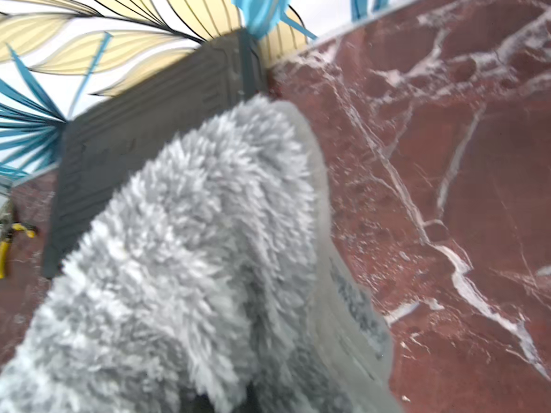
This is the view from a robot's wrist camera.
Of the point at (256,378) and the point at (401,289), the one nearer the lens is the point at (256,378).
The Euclidean distance from the point at (377,58) to the point at (111,9) measures 35.7 centimetres.
The point at (433,18) lies at roughly 41.4 centimetres from the camera.
The z-distance from the camera to the point at (50,85) is 48.3 centimetres.
The point at (111,9) appears at a camera distance of 40.1 centimetres.
